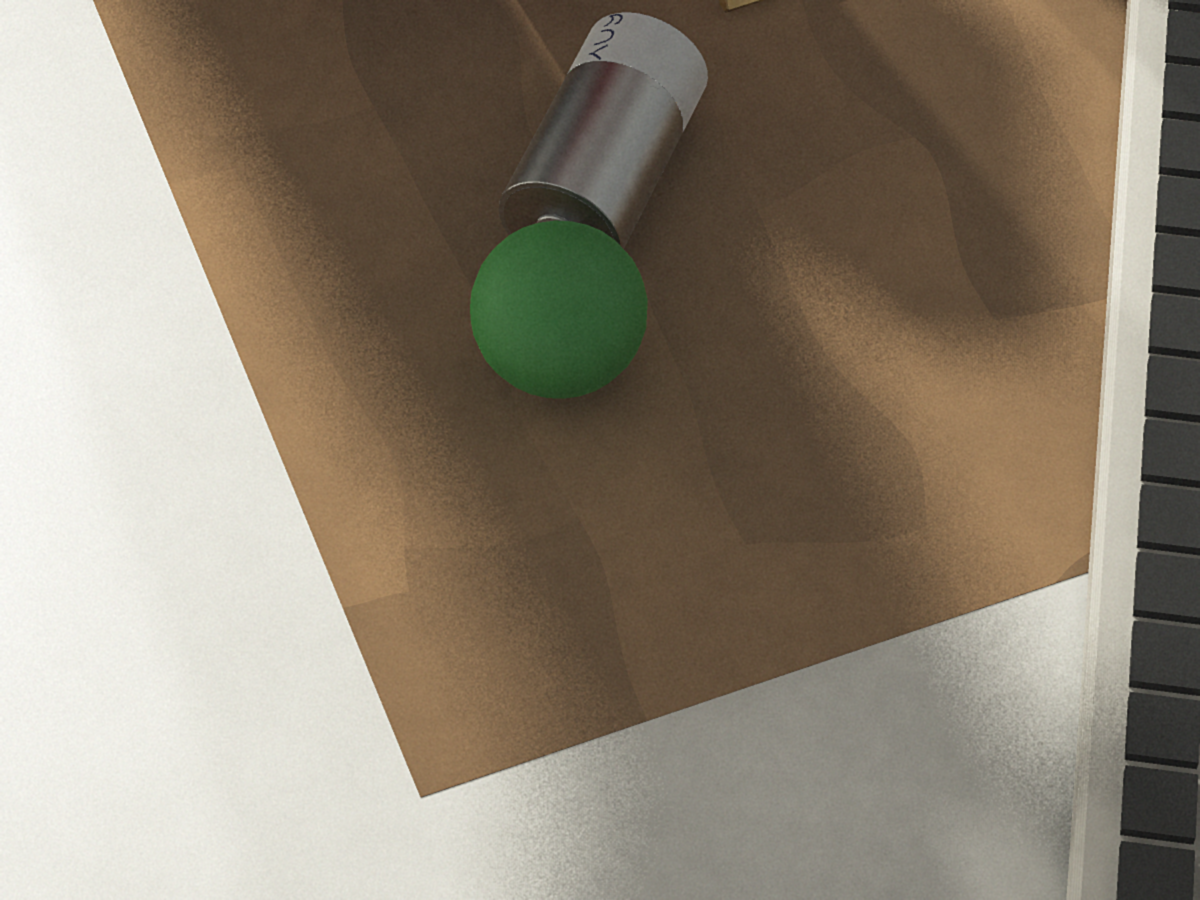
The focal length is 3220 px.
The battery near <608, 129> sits 79.4 centimetres from the camera.
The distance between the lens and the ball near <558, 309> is 75.4 centimetres.
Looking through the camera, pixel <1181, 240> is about 79.5 centimetres away.
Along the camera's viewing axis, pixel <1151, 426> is 76.3 centimetres out.
